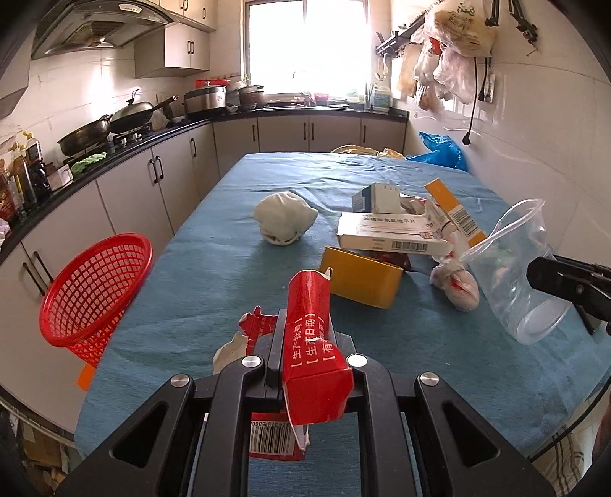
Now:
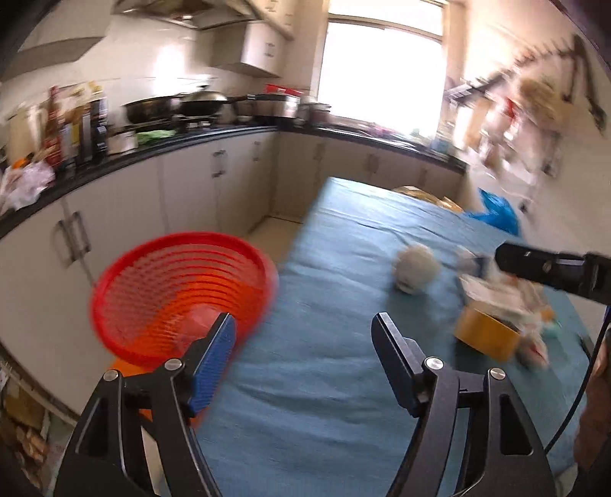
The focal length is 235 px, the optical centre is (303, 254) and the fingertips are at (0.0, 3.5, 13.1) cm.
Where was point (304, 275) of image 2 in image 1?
[176, 250]
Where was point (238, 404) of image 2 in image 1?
[109, 361]
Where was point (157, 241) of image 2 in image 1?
[82, 255]
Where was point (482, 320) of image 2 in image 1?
[331, 258]
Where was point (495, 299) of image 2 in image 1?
[383, 231]
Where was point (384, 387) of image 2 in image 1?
[223, 341]
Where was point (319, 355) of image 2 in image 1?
[172, 316]
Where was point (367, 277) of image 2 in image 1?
[241, 238]
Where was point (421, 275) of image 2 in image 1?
[281, 223]
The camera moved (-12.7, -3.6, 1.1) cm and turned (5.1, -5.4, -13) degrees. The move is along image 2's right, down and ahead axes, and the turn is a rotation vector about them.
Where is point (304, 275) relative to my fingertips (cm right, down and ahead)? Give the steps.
Same point in image 1: (176, 250)
Lens distortion: too large to triangulate
Estimated depth ≈ 26.0 cm
Right of the camera = (x − centre x) × depth ÷ focal length = (304 − 303) × 26.0 ÷ 235 = 0.1 cm
Down from the camera = (y − centre y) × depth ÷ focal length = (275 − 254) × 26.0 ÷ 235 = 2.3 cm
Offset = (right, down, depth) − fingertips = (0.1, 2.3, 26.0) − (0.0, 3.5, 13.1) = (0.1, -1.2, 12.9) cm
Between the fingers? no
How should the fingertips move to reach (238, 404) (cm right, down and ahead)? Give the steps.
Same point in image 1: (109, 361)
Lens distortion: too large to triangulate
Estimated depth ≈ 13.2 cm
Right of the camera ≈ -4.5 cm
Down from the camera ≈ 10.3 cm
Offset = (right, down, depth) − fingertips = (-4.5, 10.3, 13.2) − (0.0, 3.5, 13.1) = (-4.5, 6.8, 0.1) cm
Between the fingers? no
